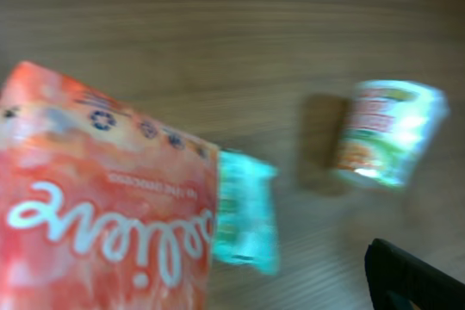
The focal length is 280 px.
the green packet located at <245, 241> forward distance from tips along the gripper's pointing direction: 4.6 inches
the green packet located at <245, 241> left/right of gripper: Right
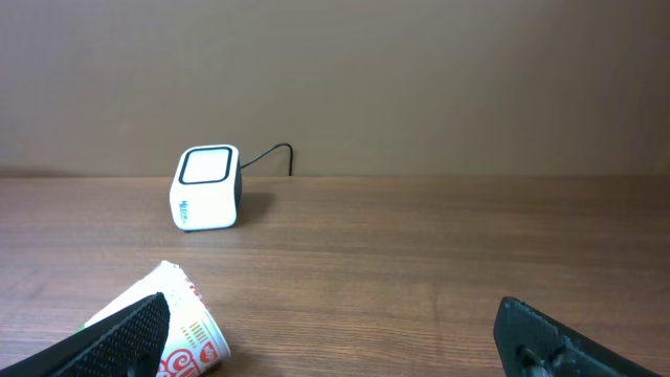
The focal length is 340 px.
the cup forward distance from tips along the gripper's pointing direction: 3.9 inches
the cup left/right of gripper: Left
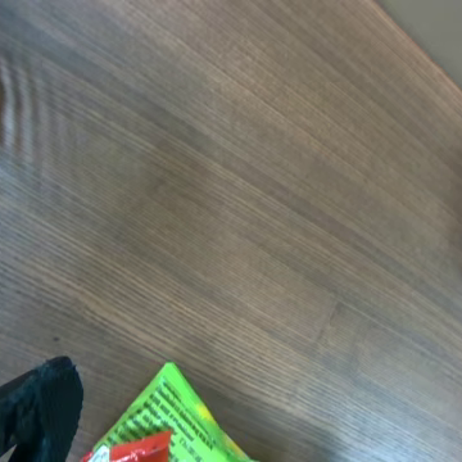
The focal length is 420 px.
the pale green packet forward distance from tips along the gripper's pointing direction: 3.7 inches
the pale green packet left/right of gripper: Left
